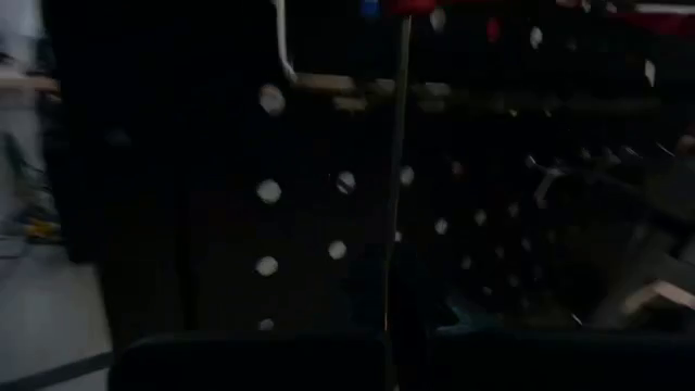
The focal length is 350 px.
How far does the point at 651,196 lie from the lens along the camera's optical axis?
15.8 cm

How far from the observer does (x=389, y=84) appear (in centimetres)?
13.1

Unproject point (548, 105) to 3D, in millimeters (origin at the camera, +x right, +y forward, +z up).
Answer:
(109, 192, 51)

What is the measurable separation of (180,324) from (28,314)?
1.680 metres

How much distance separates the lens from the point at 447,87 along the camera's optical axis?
0.148 meters

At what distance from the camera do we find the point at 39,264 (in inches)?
60.45

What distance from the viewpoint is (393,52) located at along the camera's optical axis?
0.126 m

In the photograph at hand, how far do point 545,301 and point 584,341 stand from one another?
332 mm

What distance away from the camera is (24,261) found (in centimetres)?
154.3

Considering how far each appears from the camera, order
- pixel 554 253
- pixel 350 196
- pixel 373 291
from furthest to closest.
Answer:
pixel 554 253 → pixel 350 196 → pixel 373 291

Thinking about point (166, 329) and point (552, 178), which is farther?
point (552, 178)

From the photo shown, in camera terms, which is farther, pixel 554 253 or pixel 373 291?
pixel 554 253

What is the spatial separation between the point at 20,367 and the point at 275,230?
1528 millimetres

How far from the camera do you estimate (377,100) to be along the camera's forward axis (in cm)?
13.3

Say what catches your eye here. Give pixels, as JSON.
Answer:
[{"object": "thin screwdriver", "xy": [393, 196]}]

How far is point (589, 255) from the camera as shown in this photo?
32.4 centimetres

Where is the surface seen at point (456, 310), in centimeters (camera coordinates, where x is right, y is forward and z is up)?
(2.0, 6.5, -2.1)
